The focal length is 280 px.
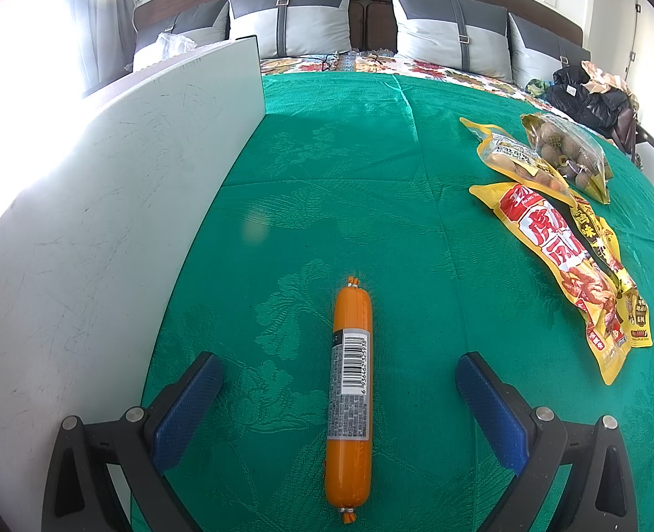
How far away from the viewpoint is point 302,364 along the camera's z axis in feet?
0.375

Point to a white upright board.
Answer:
(93,219)

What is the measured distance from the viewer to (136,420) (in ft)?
0.189

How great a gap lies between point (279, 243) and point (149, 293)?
7.8 centimetres

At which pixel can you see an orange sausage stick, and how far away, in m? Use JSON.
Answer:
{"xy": [351, 398], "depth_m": 0.089}

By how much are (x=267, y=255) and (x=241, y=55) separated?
19.3cm

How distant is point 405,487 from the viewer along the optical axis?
0.079 metres

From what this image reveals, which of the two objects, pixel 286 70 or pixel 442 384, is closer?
pixel 442 384

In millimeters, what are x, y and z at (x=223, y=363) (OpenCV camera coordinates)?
(-48, 44, 115)

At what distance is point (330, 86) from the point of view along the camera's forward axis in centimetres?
35.5

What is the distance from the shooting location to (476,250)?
0.491 ft

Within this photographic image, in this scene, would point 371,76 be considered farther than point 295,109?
Yes

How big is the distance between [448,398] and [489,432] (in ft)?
0.095

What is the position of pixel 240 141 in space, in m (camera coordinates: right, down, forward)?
(-0.079, -0.113, 0.224)

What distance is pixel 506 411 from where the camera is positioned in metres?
0.065

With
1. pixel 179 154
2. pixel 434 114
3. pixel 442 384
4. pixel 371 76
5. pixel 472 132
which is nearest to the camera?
pixel 442 384

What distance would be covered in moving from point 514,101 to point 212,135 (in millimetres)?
566

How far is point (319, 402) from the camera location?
10.4cm

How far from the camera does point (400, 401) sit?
0.102 metres
